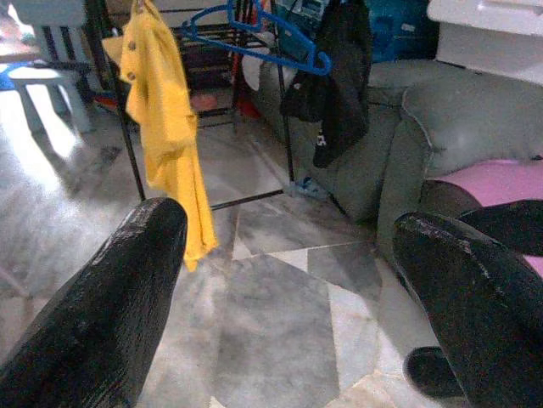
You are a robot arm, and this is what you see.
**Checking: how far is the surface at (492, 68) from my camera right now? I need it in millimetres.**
It's roughly 883 millimetres from the lens.

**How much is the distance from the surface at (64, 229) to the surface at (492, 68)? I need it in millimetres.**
~1365 millimetres

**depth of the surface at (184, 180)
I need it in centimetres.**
67.4 centimetres or so.

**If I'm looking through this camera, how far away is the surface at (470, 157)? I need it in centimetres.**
75.0 centimetres.

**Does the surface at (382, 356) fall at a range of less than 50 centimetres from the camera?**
nope

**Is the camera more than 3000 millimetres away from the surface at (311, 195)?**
nope

